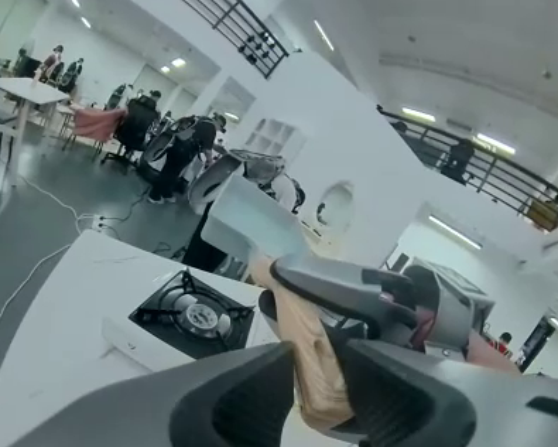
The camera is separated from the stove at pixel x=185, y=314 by 1.3 feet.
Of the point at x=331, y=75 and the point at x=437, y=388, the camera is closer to the point at x=437, y=388.
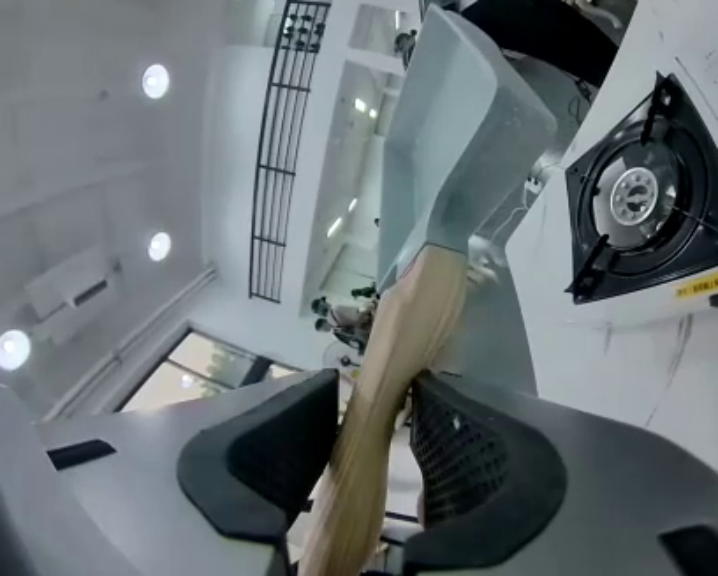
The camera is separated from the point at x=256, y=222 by 15.5 feet.
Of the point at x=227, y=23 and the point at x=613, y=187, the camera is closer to the point at x=613, y=187.
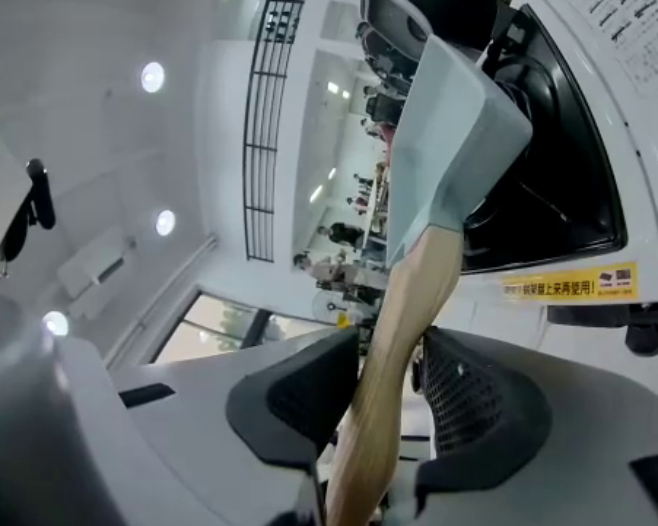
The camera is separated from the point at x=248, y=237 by 17.9 feet.
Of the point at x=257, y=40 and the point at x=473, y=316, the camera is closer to the point at x=473, y=316.
